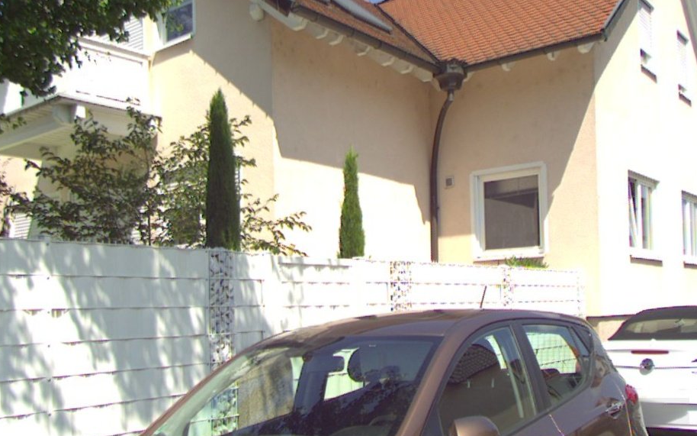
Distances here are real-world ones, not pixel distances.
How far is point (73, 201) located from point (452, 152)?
23.4 feet

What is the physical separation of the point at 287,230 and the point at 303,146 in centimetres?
121

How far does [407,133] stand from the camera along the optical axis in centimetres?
1268

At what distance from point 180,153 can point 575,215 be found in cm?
650

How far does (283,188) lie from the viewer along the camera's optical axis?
10.1 meters

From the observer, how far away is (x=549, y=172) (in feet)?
39.4

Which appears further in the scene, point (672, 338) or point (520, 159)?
point (520, 159)

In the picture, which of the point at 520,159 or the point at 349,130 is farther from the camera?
the point at 520,159

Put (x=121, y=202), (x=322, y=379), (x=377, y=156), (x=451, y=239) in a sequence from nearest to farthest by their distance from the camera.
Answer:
(x=322, y=379) → (x=121, y=202) → (x=377, y=156) → (x=451, y=239)

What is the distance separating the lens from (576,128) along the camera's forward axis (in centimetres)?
1177

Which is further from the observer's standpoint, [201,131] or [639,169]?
[639,169]

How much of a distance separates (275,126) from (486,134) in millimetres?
4073

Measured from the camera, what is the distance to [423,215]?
42.4 ft

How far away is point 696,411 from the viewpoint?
6939 millimetres

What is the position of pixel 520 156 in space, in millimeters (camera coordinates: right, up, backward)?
(2678, 894, -12306)

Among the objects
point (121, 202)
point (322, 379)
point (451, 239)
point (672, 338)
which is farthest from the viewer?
point (451, 239)

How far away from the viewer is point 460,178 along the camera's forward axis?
12.9 meters

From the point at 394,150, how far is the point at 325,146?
5.93 feet

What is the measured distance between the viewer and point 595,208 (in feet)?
37.8

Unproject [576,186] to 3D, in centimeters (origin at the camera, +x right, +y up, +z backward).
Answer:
(337, 42, -1173)

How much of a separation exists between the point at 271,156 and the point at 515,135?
4.34 m

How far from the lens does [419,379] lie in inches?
183

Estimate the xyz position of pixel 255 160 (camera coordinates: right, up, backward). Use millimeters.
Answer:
(-1267, 736, -10263)
